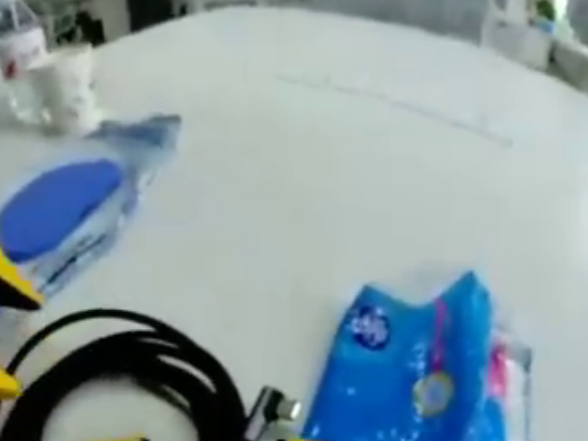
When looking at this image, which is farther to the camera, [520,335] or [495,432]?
[520,335]

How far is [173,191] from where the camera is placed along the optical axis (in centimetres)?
25.8

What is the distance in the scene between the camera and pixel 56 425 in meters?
0.124

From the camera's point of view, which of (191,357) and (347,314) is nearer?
(191,357)

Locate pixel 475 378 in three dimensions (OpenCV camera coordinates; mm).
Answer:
(72, 55, 124)

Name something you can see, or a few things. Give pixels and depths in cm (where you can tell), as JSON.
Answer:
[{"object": "cable", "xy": [87, 342]}, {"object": "blue tissue pack", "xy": [425, 391], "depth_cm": 13.9}, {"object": "paper cup", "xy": [74, 87], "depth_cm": 31.3}, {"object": "plastic bottle", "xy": [22, 45], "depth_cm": 30.8}]

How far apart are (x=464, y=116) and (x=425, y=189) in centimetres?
19.6

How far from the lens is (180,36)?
2.180 ft

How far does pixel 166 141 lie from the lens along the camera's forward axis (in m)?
0.280

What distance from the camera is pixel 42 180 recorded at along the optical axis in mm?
249

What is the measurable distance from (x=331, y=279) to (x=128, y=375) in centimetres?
11.5

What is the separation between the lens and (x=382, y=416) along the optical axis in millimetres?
133

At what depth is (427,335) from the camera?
0.160m

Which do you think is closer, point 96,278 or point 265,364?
point 265,364

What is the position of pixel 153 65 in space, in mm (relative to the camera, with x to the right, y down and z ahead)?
(-195, -237, 509)

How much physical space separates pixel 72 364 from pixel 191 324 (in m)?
0.061

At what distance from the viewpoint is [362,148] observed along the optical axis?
31.9 cm

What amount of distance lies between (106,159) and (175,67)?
281 millimetres
